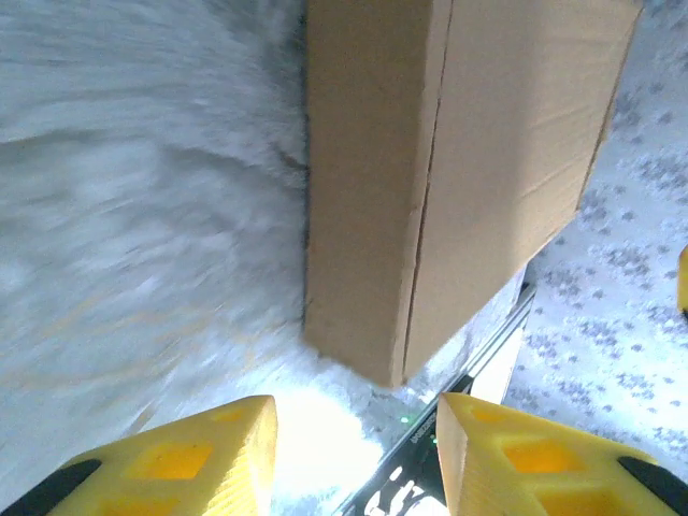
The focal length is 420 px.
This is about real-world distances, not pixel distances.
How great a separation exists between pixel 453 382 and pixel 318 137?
0.357m

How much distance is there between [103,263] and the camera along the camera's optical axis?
11.9 centimetres

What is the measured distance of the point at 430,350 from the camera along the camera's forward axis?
19.5cm

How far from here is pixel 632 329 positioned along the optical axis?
1.809 feet

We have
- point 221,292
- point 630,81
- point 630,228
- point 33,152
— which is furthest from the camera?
point 630,228

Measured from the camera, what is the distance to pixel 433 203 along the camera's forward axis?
0.148 metres

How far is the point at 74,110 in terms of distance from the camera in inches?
3.97

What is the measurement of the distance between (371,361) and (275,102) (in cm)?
10.9

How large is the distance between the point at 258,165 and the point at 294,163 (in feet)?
0.056

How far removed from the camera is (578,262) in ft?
1.861

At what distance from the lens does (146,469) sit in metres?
0.065

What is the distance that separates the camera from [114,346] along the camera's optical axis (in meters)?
0.131

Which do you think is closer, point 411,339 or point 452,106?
point 452,106

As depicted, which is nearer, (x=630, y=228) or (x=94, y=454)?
(x=94, y=454)

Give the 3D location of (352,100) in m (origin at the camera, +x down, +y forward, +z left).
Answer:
(-0.053, 0.140, -0.001)

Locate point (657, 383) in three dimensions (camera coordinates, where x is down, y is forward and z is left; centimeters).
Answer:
(16.6, 55.4, -41.0)

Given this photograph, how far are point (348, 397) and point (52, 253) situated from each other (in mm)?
199
